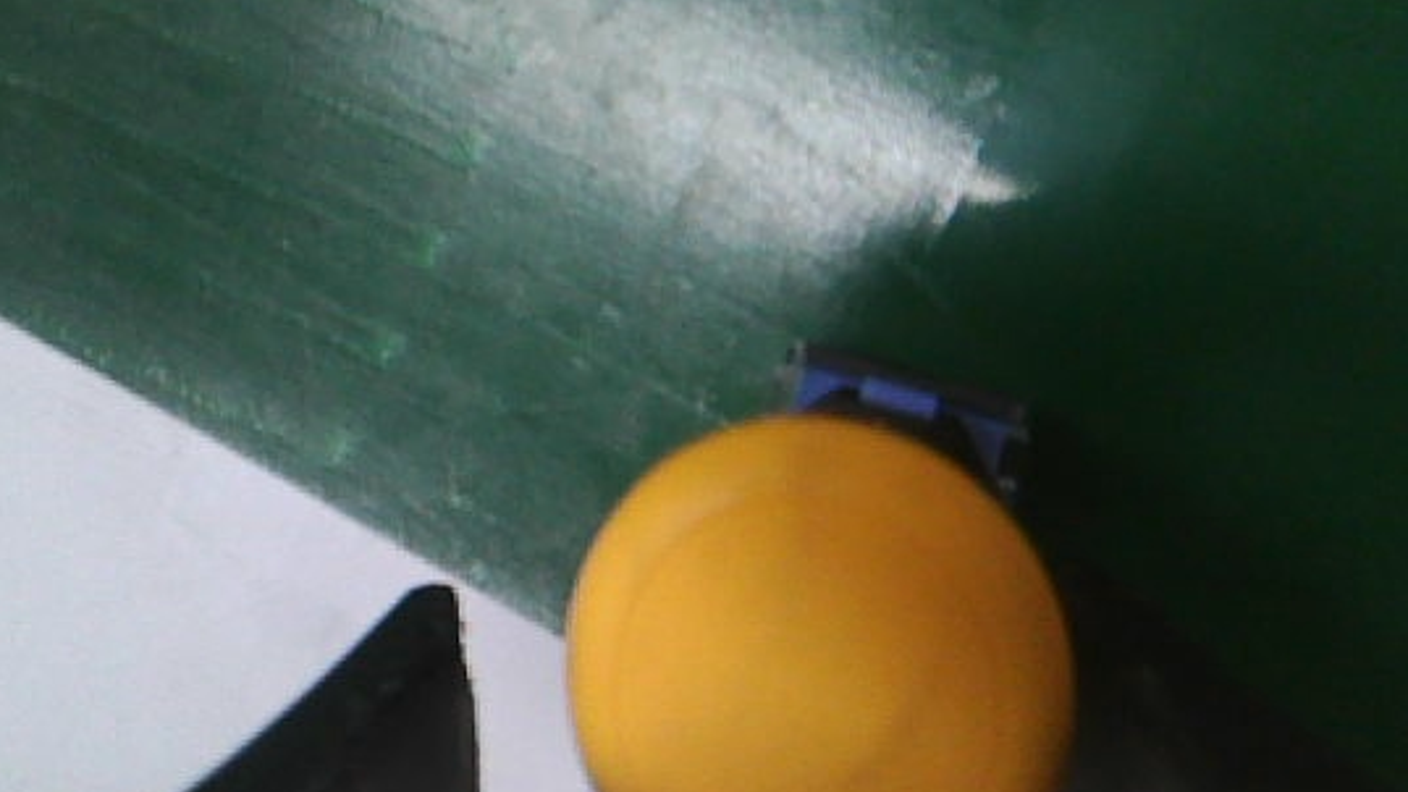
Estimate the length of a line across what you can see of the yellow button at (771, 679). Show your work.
Real span ≈ 3.9 cm
Edge pixels: (570, 679), (1071, 679)
Span in the image = 1071 - 570 = 501 px
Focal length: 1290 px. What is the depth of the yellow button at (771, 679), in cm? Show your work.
Distance from the camera = focal length · real span / span in the image = 1290 · 3.9 / 501 = 10.0 cm
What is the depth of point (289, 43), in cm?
18.2
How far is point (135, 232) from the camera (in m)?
0.188
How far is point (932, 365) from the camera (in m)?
0.167
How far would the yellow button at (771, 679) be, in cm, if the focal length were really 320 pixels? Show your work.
Distance from the camera = focal length · real span / span in the image = 320 · 3.9 / 501 = 2.5 cm
